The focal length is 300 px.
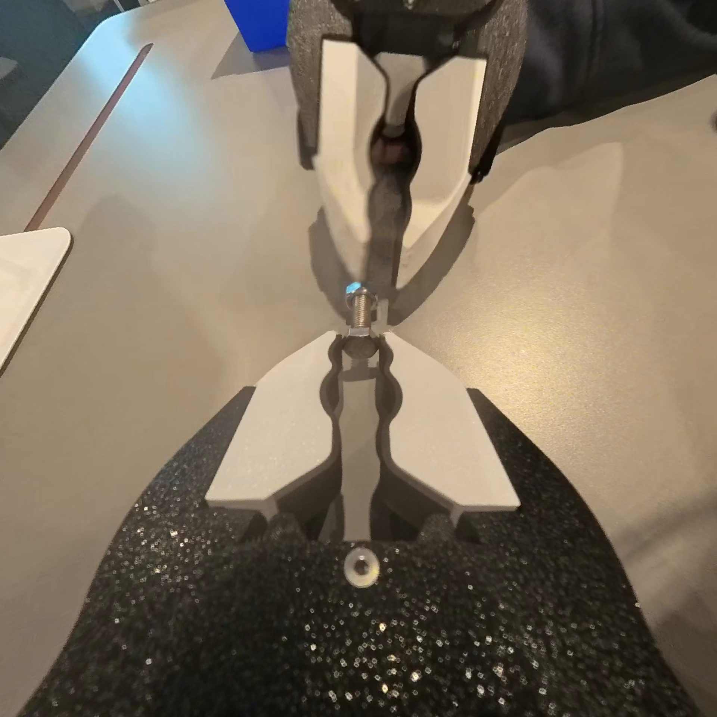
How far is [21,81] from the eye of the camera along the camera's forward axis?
540 mm

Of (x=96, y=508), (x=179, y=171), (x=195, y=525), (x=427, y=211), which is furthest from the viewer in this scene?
(x=179, y=171)

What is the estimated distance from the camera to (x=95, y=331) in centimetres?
22.1

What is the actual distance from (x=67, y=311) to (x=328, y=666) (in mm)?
310

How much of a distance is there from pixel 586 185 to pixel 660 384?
4.70 inches

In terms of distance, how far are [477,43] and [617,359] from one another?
14.4cm

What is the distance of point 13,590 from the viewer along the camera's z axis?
0.157m

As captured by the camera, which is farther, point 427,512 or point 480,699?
point 427,512

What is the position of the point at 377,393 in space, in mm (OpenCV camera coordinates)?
(10, 18, 155)

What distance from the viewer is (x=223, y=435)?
0.078 meters

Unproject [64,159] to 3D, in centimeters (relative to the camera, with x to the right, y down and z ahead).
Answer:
(-33.8, -22.8, 34.5)

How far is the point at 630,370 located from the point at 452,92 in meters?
0.141

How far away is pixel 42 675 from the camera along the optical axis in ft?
0.453

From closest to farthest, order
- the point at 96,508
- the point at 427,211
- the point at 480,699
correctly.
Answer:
the point at 480,699 < the point at 427,211 < the point at 96,508

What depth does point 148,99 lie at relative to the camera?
35.5cm

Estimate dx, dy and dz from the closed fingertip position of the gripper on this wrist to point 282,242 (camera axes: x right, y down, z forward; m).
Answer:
(-0.054, -0.073, 0.069)

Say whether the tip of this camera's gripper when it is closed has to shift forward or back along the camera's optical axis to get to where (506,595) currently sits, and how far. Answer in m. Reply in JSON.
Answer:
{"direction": "back", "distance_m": 0.097}

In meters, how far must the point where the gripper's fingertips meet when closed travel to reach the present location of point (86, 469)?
0.180

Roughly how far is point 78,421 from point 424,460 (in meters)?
0.229

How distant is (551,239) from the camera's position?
16.6 cm

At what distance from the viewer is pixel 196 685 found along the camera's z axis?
3.8 centimetres

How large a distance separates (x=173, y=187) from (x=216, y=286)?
5.42 inches

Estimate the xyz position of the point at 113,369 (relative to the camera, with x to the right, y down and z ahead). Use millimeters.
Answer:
(-165, 7, 203)

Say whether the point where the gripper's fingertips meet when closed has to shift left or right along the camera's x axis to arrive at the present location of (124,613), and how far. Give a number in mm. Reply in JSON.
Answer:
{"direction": "left", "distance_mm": 37}

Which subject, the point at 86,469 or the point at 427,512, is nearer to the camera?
the point at 427,512

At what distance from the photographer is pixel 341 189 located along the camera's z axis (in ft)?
0.429

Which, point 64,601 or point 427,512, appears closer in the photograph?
point 427,512
